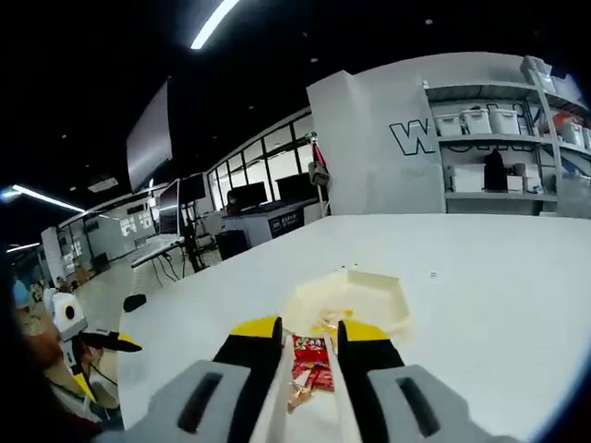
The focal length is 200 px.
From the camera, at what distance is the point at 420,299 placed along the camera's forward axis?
0.960 ft

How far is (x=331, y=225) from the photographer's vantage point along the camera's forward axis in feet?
3.167

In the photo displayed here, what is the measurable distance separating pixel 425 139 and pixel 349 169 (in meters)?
1.093

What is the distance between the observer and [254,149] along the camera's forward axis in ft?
14.243

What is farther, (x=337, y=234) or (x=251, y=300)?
(x=337, y=234)

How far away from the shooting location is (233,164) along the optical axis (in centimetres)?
494.5

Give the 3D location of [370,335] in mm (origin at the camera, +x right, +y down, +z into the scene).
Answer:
(31, 50, 81)

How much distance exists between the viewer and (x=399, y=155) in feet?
7.086

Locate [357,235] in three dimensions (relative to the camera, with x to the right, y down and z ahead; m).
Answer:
(0.194, 0.017, 0.729)

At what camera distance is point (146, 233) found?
14.381 ft

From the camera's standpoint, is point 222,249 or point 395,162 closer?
point 395,162

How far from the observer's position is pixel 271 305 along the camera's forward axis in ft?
1.247

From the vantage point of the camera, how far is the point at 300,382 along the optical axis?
189 millimetres

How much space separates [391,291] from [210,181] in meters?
6.139

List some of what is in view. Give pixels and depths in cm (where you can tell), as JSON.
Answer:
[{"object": "cream hexagonal tray", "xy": [386, 298], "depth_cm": 31.4}, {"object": "small red snack packet", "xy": [309, 358]}]

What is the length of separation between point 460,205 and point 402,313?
223.6 cm

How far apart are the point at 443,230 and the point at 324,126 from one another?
237.4cm

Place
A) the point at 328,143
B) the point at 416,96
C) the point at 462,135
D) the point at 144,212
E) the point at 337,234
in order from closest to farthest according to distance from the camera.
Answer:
the point at 337,234 < the point at 462,135 < the point at 416,96 < the point at 328,143 < the point at 144,212
